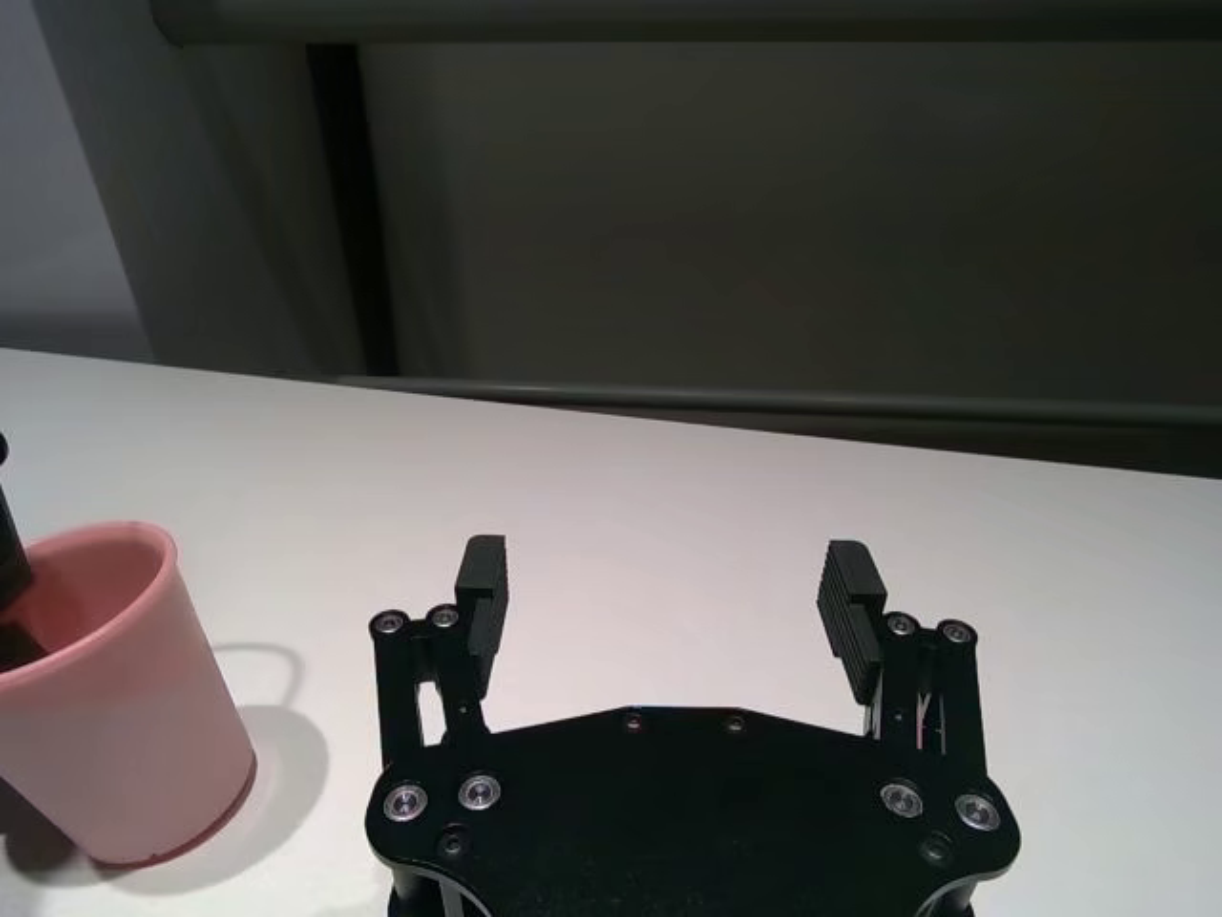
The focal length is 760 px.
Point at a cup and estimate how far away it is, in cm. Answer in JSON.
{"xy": [105, 709], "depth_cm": 18.6}
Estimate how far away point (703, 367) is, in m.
0.95
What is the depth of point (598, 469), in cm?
42.2
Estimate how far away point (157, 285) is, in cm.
61.9
